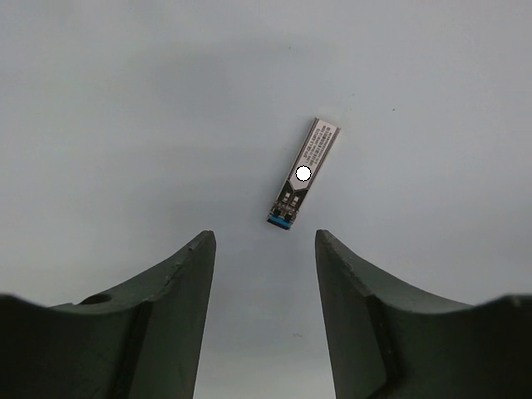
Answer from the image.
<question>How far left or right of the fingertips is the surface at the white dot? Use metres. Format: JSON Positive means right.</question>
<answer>{"right_m": 0.019}</answer>
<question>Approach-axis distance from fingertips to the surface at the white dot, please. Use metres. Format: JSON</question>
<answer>{"answer_m": 0.032}</answer>
